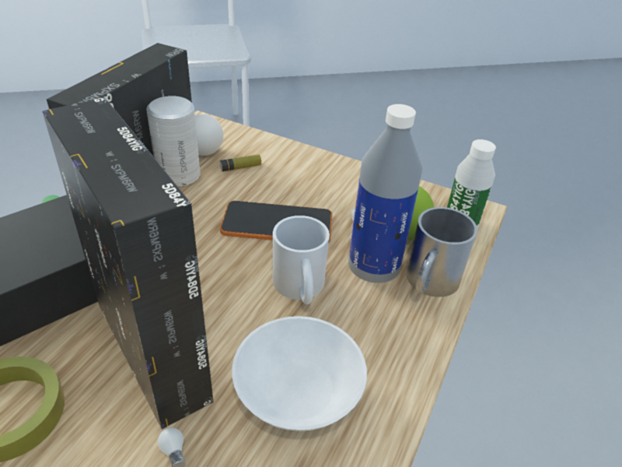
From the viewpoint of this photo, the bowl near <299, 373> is 57.9 cm away.
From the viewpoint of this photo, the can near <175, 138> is 77.0 cm away.
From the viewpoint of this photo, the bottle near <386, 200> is 61.0 cm away.
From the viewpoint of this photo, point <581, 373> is 168.7 cm away.
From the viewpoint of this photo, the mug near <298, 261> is 62.3 cm away.
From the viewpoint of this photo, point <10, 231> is 62.9 cm away.
